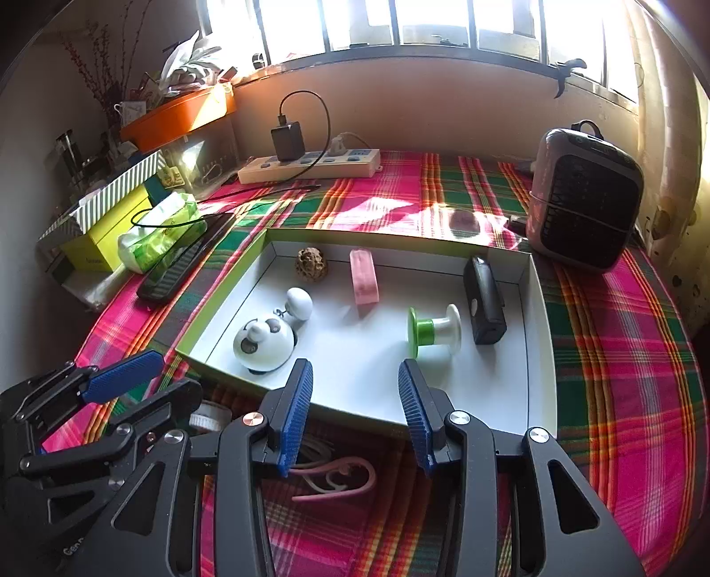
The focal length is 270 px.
[INFO] closest to lens, the shallow white tray at (537, 355) or the walnut at (312, 264): the shallow white tray
[INFO] distance camera to the spot at (404, 67): 35.4 cm
[INFO] sensor-to-green-and-white spool at (433, 331) distance: 16.3 cm
[INFO] which nearer the spot at (222, 344) or the spot at (195, 250): the spot at (222, 344)
[INFO] distance from camera to the pink case at (364, 282): 20.2 cm
[INFO] the panda toy at (264, 344) camera range: 17.7 cm
[INFO] farther one between the spot at (258, 415) and the spot at (299, 188): the spot at (299, 188)
[INFO] the spot at (517, 352) distance to camera: 16.7 cm
